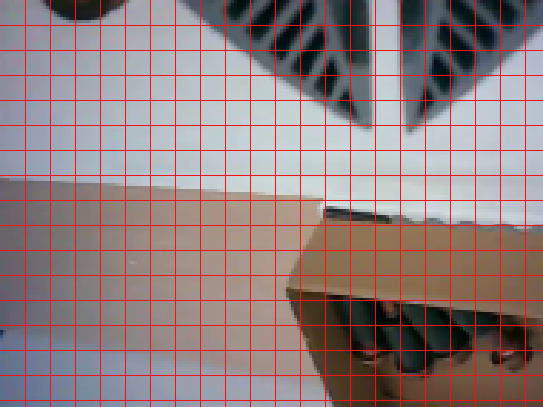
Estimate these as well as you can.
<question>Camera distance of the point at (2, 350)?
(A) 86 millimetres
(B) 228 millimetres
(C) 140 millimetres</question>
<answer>B</answer>
